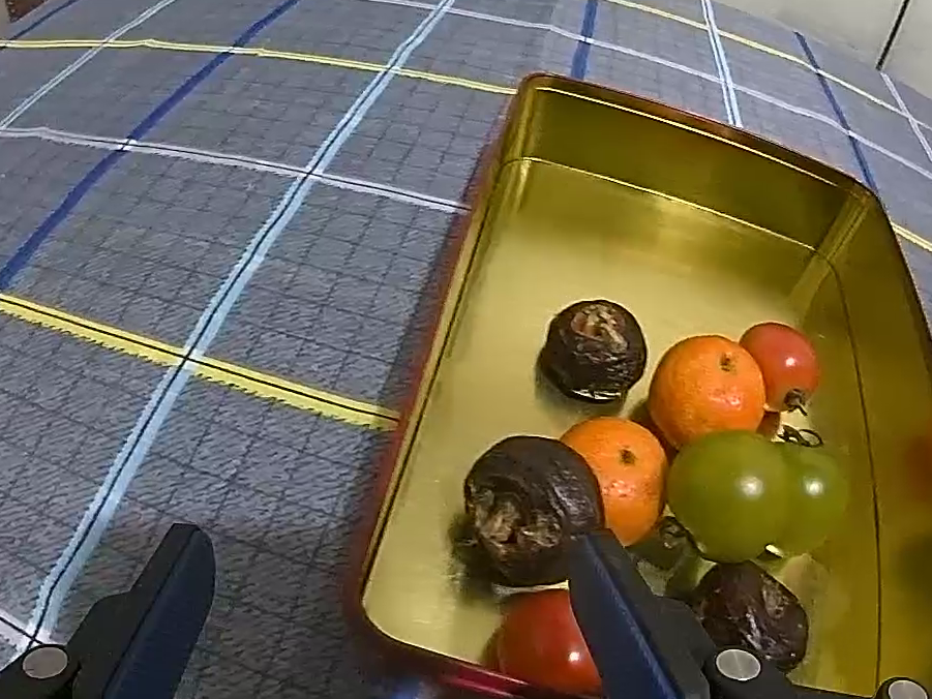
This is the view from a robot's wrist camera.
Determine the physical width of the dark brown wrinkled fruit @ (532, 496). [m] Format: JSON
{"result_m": 0.033}
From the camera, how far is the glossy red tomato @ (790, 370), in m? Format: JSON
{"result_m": 0.187}
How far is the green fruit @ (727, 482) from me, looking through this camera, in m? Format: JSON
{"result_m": 0.145}
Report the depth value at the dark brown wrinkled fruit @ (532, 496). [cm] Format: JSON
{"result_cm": 14.8}
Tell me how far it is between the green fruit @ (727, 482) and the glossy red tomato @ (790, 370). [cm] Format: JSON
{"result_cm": 7.3}
